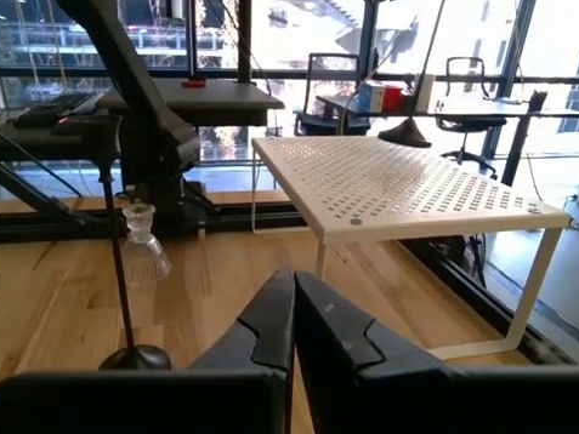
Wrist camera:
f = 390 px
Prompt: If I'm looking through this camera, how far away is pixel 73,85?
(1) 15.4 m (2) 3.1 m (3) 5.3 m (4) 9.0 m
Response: 2

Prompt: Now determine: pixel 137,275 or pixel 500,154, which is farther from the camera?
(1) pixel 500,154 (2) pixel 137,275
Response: 1

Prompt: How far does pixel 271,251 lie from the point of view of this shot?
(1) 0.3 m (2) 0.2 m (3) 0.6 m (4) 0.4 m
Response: 3

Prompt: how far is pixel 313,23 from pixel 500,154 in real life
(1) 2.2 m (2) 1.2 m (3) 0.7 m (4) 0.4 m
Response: 1

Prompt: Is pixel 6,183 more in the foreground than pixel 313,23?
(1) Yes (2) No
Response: 1

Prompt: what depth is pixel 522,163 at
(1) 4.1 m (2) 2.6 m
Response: 1

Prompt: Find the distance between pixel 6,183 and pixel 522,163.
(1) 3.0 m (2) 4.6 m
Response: 2

